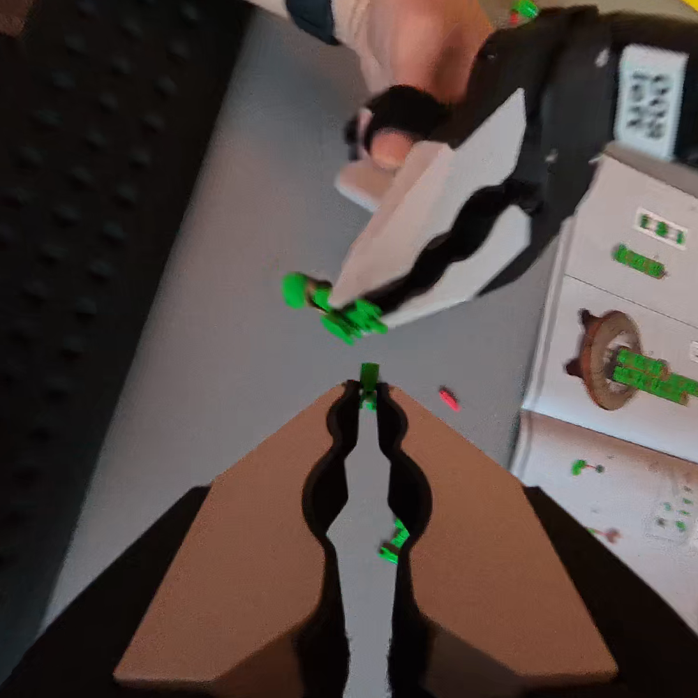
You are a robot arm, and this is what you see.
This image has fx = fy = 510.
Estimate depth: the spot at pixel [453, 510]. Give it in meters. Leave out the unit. 0.085
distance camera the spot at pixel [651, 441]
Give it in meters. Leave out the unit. 0.351
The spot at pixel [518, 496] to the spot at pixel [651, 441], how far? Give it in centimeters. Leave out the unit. 32.6
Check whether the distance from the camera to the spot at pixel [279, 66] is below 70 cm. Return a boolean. true
